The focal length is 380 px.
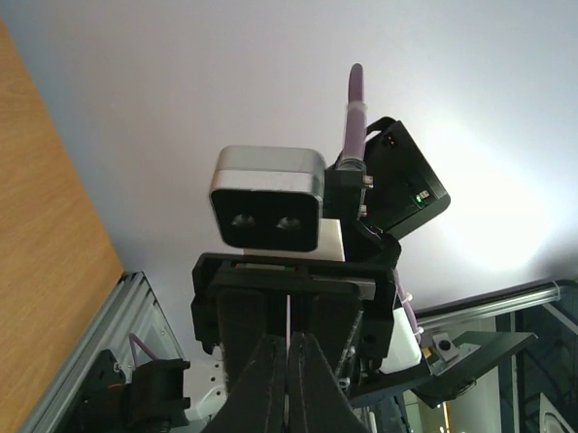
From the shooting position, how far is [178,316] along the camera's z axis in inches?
32.50

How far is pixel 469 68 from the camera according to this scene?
63.2 centimetres

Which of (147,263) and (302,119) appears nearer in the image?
(302,119)

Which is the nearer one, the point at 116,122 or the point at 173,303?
the point at 116,122

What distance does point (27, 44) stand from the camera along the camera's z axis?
58.4 centimetres

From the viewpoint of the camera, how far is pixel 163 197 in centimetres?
70.4

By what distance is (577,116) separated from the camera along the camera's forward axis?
0.668m

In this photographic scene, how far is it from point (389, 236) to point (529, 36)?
55.6 cm

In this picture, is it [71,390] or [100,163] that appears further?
[100,163]

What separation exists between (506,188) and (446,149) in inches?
5.89

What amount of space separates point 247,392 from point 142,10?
2.171 feet

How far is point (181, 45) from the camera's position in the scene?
60.4 cm

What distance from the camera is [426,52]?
0.621 m

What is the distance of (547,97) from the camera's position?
0.652m

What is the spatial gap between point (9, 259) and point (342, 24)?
22.45 inches

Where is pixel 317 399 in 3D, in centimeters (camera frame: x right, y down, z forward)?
(0.5, 3.0, 6.2)

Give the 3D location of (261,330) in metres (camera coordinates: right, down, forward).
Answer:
(-0.011, 0.047, 0.157)

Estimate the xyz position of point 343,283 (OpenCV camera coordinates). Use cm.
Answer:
(2.5, 3.1, 17.5)

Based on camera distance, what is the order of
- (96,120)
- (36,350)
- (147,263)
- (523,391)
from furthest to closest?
(523,391) → (147,263) → (96,120) → (36,350)

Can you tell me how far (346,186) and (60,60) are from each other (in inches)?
25.18

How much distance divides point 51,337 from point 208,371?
0.207 meters

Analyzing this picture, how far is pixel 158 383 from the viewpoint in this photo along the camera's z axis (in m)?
0.461

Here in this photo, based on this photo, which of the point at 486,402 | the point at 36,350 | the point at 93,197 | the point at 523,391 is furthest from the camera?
the point at 486,402
